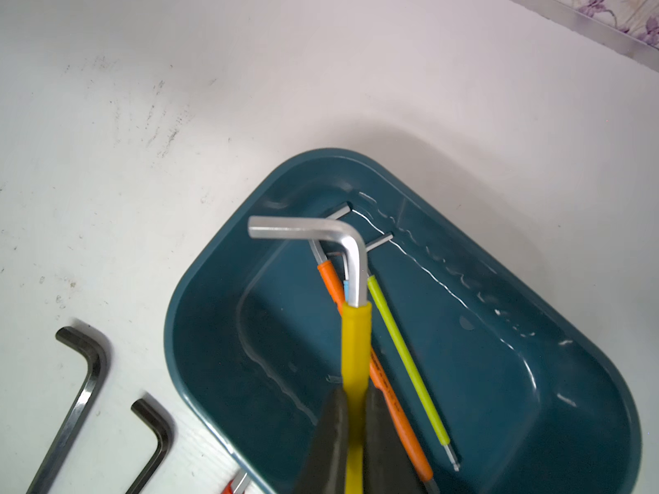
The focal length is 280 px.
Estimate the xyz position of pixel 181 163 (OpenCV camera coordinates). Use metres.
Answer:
(-0.127, -0.067, 0.249)

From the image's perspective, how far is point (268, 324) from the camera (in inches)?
8.62

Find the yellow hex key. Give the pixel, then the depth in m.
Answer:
[355, 338], 0.084 m

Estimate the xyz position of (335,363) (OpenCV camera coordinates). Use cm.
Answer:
(0.6, 8.2, 21.0)

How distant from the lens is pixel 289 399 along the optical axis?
206mm

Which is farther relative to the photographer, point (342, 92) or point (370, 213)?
point (342, 92)

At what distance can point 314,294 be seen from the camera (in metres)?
0.22

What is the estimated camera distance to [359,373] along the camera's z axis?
0.275 feet

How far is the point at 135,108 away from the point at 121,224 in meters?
0.10

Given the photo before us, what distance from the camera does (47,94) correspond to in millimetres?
272

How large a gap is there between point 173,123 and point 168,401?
21.6 centimetres

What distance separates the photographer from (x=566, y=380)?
16.6 cm

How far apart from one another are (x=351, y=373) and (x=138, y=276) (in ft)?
0.74

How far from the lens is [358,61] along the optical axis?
245 mm

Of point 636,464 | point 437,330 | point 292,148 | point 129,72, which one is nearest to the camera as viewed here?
point 636,464

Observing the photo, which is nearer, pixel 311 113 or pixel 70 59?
pixel 311 113

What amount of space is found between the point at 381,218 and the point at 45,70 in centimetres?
33.7

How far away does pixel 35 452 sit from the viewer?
229 millimetres
